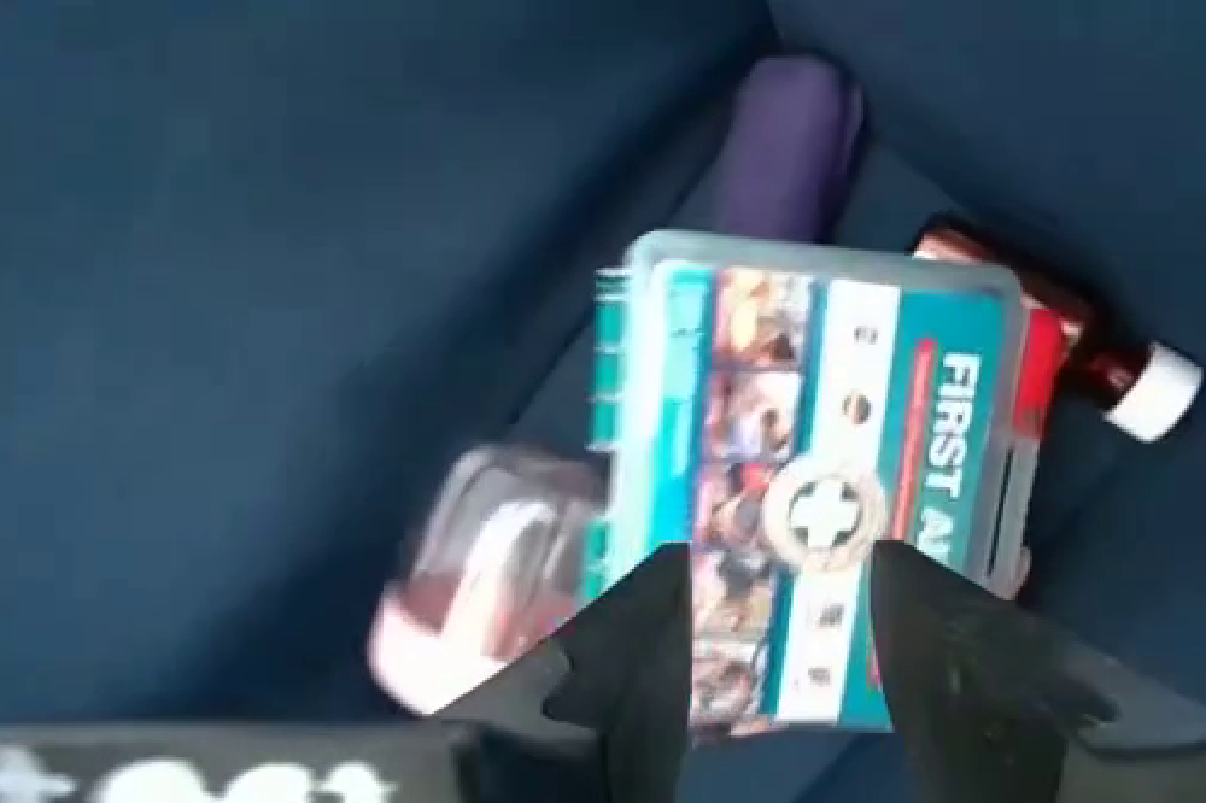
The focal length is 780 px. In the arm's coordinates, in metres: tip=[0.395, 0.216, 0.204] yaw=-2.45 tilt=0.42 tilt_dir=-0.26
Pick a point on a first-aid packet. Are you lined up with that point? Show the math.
First-aid packet: at (821, 471)
Spot straight below the gripper: (858, 506)
Gap right in the picture: about -0.010 m
Gap up in the picture: about 0.010 m
Picture right, in the arm's axes = (cos(yaw), sin(yaw)) = (cos(-2.45), sin(-2.45)) = (-0.770, -0.638)
Picture up, in the arm's axes = (-sin(yaw), cos(yaw)) = (0.638, -0.770)
Move = gap right * picture right + gap up * picture up = -0.010 * (-0.770, -0.638) + 0.010 * (0.638, -0.770) = (0.014, -0.001) m
New position = tip + move = (0.395, 0.216) + (0.014, -0.001) = (0.409, 0.215) m
Length of the move = sqrt(0.014^2 + (-0.001)^2) = 0.014 m
Lined up (within 0.02 m)? 0.014 < 0.02, so yes
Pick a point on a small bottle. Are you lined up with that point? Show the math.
Small bottle: at (1098, 362)
Spot straight below the gripper: (858, 506)
Gap right in the picture: about 0.075 m
Gap up in the picture: about 0.043 m
Picture right, in the arm's axes = (cos(yaw), sin(yaw)) = (cos(-2.45), sin(-2.45)) = (-0.770, -0.638)
Picture up, in the arm's axes = (-sin(yaw), cos(yaw)) = (0.638, -0.770)
Move = gap right * picture right + gap up * picture up = 0.075 * (-0.770, -0.638) + 0.043 * (0.638, -0.770) = (-0.030, -0.081) m
New position = tip + move = (0.395, 0.216) + (-0.030, -0.081) = (0.365, 0.135) m
Length of the move = sqrt((-0.030)^2 + (-0.081)^2) = 0.086 m
Lined up (within 0.02 m)? 0.086 >= 0.02, so no
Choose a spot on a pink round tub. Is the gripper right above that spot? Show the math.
Pink round tub: at (490, 567)
Spot straight below the gripper: (858, 506)
Gap right in the picture: about -0.128 m
Gap up in the picture: about -0.026 m
Picture right, in the arm's axes = (cos(yaw), sin(yaw)) = (cos(-2.45), sin(-2.45)) = (-0.770, -0.638)
Picture up, in the arm's axes = (-sin(yaw), cos(yaw)) = (0.638, -0.770)
Move = gap right * picture right + gap up * picture up = -0.128 * (-0.770, -0.638) + (-0.026) * (0.638, -0.770) = (0.082, 0.102) m
New position = tip + move = (0.395, 0.216) + (0.082, 0.102) = (0.477, 0.318) m
Length of the move = sqrt(0.082^2 + 0.102^2) = 0.131 m
Lined up (within 0.02 m)? 0.131 >= 0.02, so no
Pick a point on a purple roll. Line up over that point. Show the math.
Purple roll: at (789, 131)
Spot straight below the gripper: (858, 506)
Gap right in the picture: about -0.025 m
Gap up in the picture: about 0.122 m
Picture right, in the arm's axes = (cos(yaw), sin(yaw)) = (cos(-2.45), sin(-2.45)) = (-0.770, -0.638)
Picture up, in the arm's axes = (-sin(yaw), cos(yaw)) = (0.638, -0.770)
Move = gap right * picture right + gap up * picture up = -0.025 * (-0.770, -0.638) + 0.122 * (0.638, -0.770) = (0.097, -0.078) m
New position = tip + move = (0.395, 0.216) + (0.097, -0.078) = (0.492, 0.138) m
Length of the move = sqrt(0.097^2 + (-0.078)^2) = 0.124 m
Lined up to begin with (within 0.02 m)? 0.124 >= 0.02, so no
